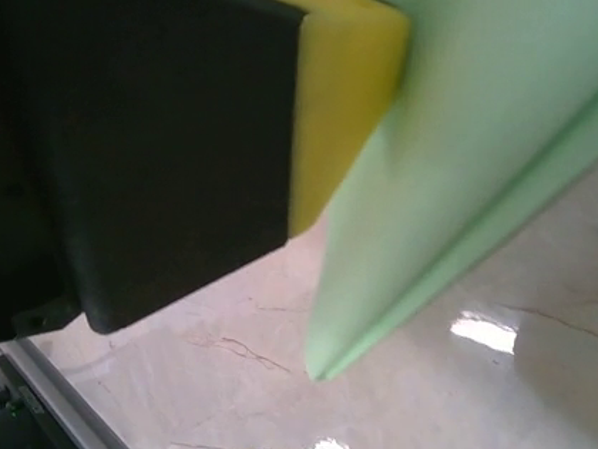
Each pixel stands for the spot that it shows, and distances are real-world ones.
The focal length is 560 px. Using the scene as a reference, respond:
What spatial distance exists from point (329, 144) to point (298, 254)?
5.8cm

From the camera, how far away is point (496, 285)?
0.10 m

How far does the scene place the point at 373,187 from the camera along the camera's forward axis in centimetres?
11.7

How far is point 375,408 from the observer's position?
12.8 centimetres

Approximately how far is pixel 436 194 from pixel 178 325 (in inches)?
4.75

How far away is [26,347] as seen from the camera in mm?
397

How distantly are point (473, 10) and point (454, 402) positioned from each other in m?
0.07

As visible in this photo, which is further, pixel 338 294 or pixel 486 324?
pixel 338 294

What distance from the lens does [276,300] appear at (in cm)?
14.9

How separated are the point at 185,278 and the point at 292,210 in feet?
0.07

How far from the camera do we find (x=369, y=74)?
0.295ft

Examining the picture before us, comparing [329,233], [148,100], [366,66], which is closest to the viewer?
[148,100]

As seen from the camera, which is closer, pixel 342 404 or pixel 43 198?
pixel 43 198

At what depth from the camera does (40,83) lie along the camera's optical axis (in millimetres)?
61

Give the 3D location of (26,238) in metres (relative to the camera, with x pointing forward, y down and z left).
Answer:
(0.079, 0.002, 0.040)

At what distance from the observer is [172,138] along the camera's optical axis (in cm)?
7.1

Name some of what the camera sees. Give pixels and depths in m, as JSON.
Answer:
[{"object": "paper", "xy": [520, 71], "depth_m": 0.091}, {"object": "table", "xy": [491, 429], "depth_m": 0.105}]

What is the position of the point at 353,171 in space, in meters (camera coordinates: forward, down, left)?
(0.120, -0.011, -0.011)
